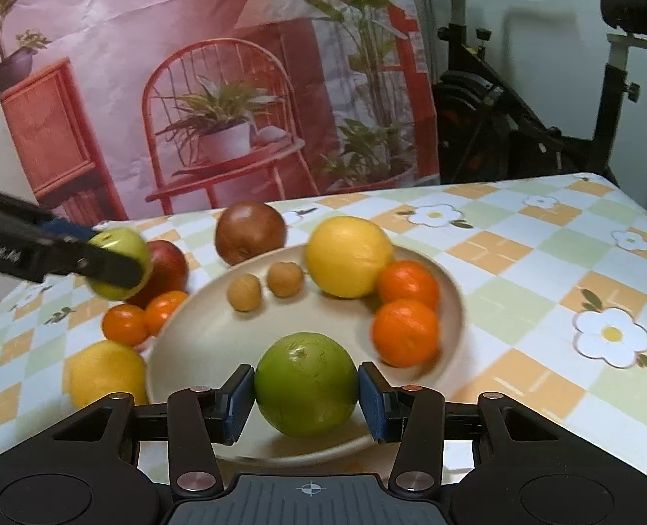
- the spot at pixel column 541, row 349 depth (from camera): 184 millimetres
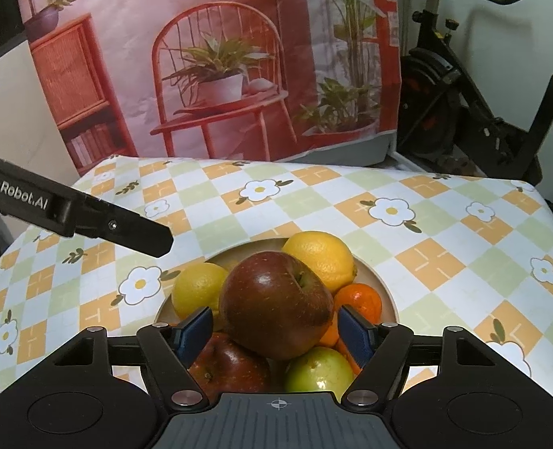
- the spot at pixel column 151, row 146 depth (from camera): 856 millimetres
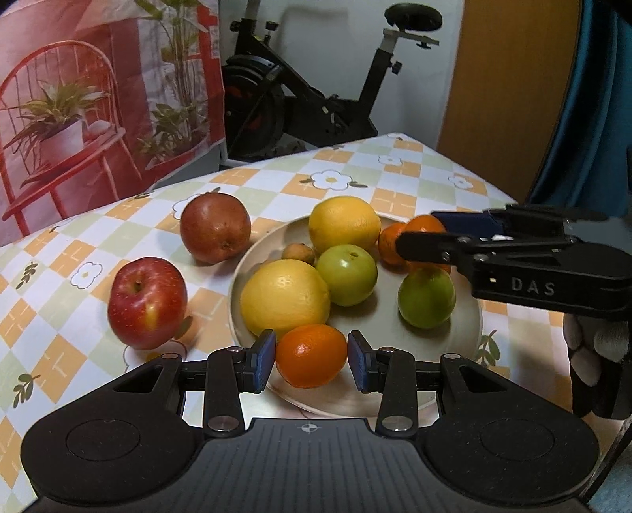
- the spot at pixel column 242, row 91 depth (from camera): 1090 millimetres
